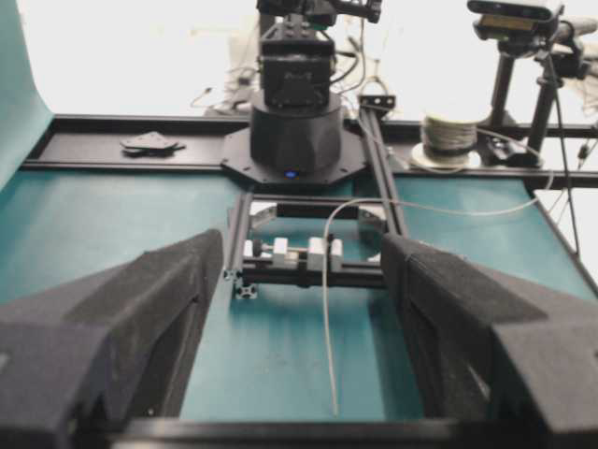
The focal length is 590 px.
Find out if the surface at (x=320, y=384) is farther than 30 inches from the camera
(yes/no)

no

Find out if the surface at (x=548, y=267) is farther than 10 inches from the camera
(yes/no)

yes

Find out if the surface at (x=259, y=340) is farther than 30 inches from the camera
(yes/no)

no

Find out if the surface at (x=327, y=84) is farther than 70 inches from the camera
(yes/no)

no

Find out if the surface at (x=574, y=372) is farther than 2 inches from the camera
(yes/no)

yes

Find out if the surface at (x=523, y=151) is farther than 26 inches from the camera
(yes/no)

yes

Find the depth of the surface at (x=118, y=325).

~3.6 inches

Give me the direct distance from the surface at (x=259, y=340) to the surface at (x=118, y=325).

~17.9 inches

